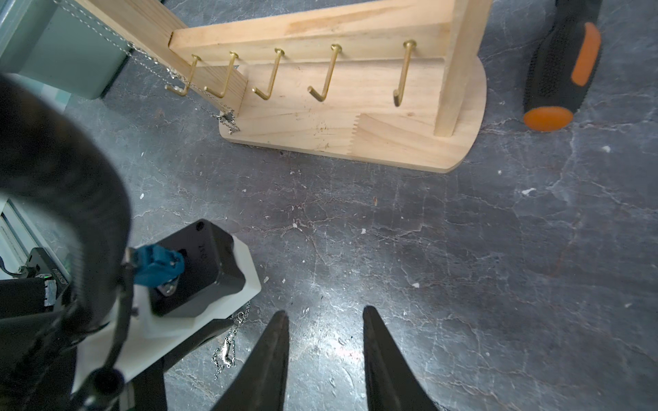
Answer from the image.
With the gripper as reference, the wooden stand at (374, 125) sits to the right.
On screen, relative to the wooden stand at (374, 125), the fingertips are lower.
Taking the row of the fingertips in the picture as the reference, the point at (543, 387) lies below it.
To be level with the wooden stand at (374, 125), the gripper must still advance 13.6 cm.
